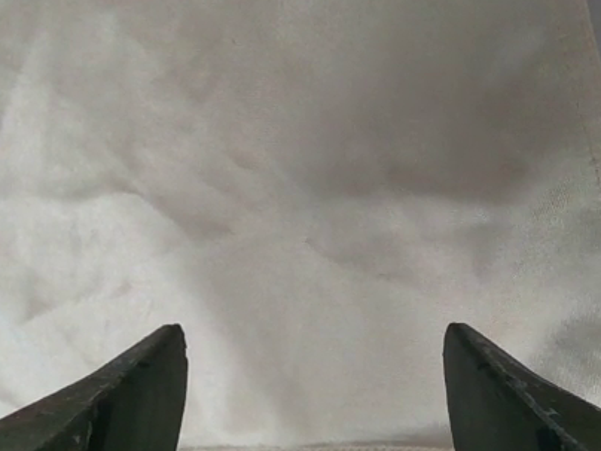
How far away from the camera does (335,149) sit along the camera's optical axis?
0.17 meters

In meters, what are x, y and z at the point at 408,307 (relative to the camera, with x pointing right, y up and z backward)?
(0.031, -0.023, -0.180)

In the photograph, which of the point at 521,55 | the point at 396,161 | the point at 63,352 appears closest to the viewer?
the point at 521,55

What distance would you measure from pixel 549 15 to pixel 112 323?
7.09 inches

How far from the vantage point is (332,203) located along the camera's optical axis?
0.17 metres

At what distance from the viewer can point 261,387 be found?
222mm

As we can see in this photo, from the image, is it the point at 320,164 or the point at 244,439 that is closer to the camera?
the point at 320,164

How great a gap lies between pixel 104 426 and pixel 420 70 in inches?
4.02

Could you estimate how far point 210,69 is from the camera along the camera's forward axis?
17.2cm

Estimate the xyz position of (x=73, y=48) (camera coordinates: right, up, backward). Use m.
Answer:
(-0.065, 0.051, -0.189)

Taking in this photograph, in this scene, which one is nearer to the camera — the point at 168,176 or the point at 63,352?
the point at 168,176

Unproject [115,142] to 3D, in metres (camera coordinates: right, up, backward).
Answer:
(-0.056, 0.025, -0.198)

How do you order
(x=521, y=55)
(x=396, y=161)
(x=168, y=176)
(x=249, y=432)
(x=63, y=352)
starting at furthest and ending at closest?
(x=63, y=352) > (x=249, y=432) > (x=168, y=176) > (x=396, y=161) > (x=521, y=55)

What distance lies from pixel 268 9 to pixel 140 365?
0.09 m

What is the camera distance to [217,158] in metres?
0.18

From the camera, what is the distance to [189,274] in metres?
0.21

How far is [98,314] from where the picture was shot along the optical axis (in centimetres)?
24.0

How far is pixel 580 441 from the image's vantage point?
0.08 m

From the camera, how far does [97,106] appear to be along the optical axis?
19.5cm

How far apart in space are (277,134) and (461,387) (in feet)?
0.27

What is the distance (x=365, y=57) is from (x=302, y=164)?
34mm

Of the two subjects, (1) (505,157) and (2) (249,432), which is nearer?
(1) (505,157)
